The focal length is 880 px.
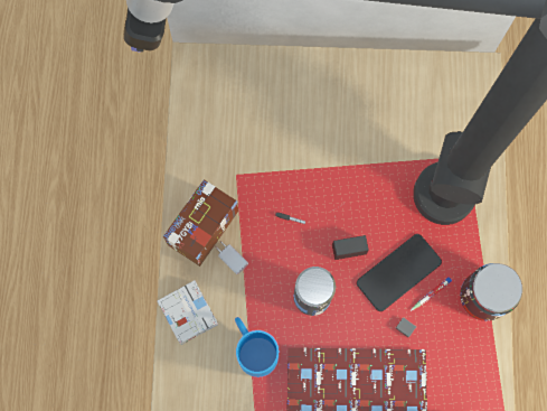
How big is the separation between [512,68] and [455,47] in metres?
0.745

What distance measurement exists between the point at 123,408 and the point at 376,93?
1242 millimetres

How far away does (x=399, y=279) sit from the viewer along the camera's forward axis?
61.00 inches

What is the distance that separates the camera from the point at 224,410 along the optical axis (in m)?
1.501

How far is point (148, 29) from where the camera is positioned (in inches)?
47.38

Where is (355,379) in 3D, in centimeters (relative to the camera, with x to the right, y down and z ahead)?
(13.8, 29.4, 149.1)

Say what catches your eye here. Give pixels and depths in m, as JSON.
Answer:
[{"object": "plug", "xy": [233, 259], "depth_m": 1.545}, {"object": "box", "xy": [187, 313], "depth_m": 1.513}, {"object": "jar", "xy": [491, 291], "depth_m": 1.453}]

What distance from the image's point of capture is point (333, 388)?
4.880 ft

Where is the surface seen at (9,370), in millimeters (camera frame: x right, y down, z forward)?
(-725, 452, 2444)

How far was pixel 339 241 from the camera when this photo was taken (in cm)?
153.1

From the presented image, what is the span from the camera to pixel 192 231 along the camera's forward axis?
4.921ft

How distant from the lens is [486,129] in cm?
118.0

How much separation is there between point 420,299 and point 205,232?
39.4 centimetres

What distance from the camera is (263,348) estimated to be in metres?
1.523
